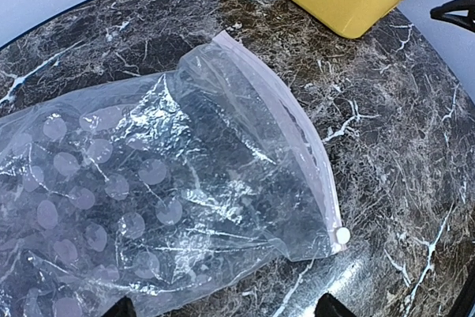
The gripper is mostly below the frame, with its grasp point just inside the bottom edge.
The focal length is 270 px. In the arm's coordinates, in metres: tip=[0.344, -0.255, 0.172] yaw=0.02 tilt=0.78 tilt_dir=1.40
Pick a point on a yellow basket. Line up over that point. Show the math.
Yellow basket: at (345, 4)
Where the gripper would land: (196, 282)
Offset right in the picture ≈ 0.199 m
Offset up in the picture ≈ 0.344 m
Picture right, in the arm's axes = (cos(yaw), sin(yaw)) = (cos(0.02), sin(0.02)) = (1.000, 0.020)
Picture up, in the arm's axes = (-sin(yaw), cos(yaw)) = (-0.020, 1.000)
Move = offset right × picture right + offset up × picture up = 0.199 × (1.000, 0.020) + 0.344 × (-0.020, 1.000) = (0.192, 0.348) m
New position = tip + move = (0.344, -0.255) + (0.192, 0.348) = (0.536, 0.093) m
Length of the move = √(0.192² + 0.348²) = 0.397 m
Lined up before the move (within 0.02 m)? 0.397 ≥ 0.02, so no
